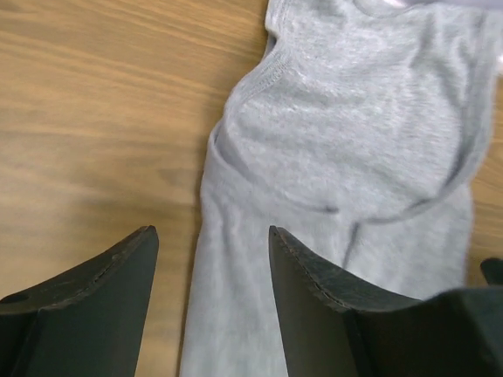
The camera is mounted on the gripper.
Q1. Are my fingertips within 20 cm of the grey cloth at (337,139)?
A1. yes

